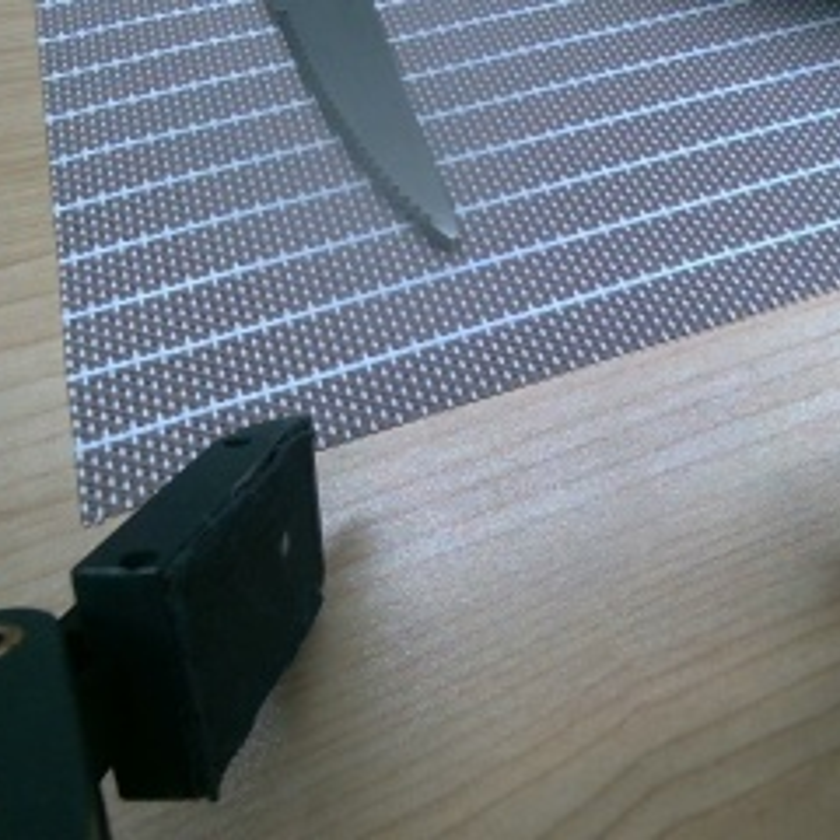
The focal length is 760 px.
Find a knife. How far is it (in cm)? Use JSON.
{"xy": [337, 40], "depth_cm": 15.4}
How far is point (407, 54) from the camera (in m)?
0.154
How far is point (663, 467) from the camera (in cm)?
11.0
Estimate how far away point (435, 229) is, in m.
0.130
